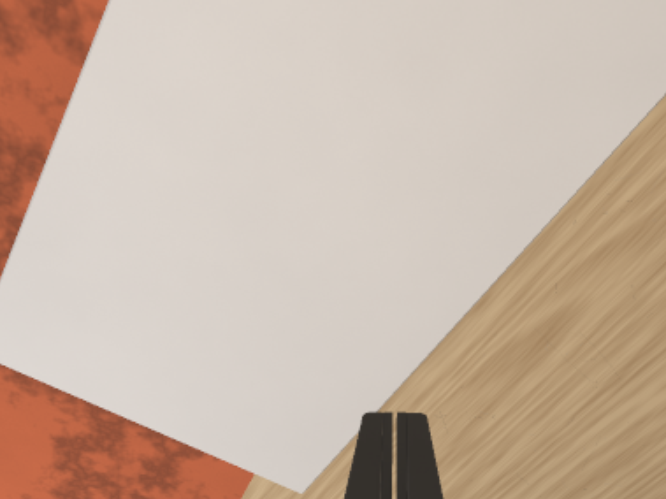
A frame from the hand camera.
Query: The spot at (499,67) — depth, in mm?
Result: Roughly 131 mm
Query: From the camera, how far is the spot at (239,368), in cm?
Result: Roughly 19.0 cm
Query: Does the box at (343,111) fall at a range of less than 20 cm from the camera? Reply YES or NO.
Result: YES
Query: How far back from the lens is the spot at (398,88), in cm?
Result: Roughly 13.7 cm
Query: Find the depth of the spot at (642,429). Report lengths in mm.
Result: Roughly 247 mm
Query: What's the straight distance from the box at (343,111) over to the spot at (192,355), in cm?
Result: Roughly 9.6 cm
